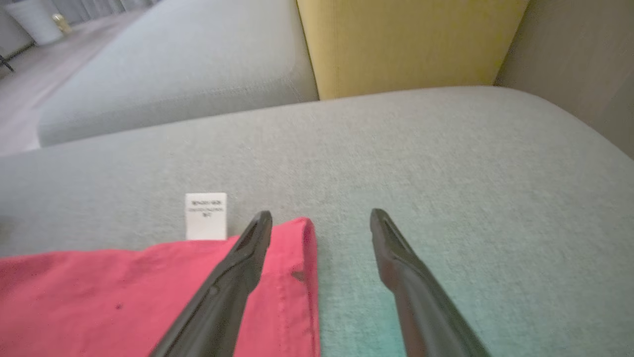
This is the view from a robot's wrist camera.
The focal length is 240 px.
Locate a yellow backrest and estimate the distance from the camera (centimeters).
x=405, y=44, 34.2 centimetres
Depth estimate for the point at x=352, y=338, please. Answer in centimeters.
Its depth is about 12.7 centimetres.
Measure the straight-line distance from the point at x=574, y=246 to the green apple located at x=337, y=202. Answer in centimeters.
This photo doesn't show any green apple.
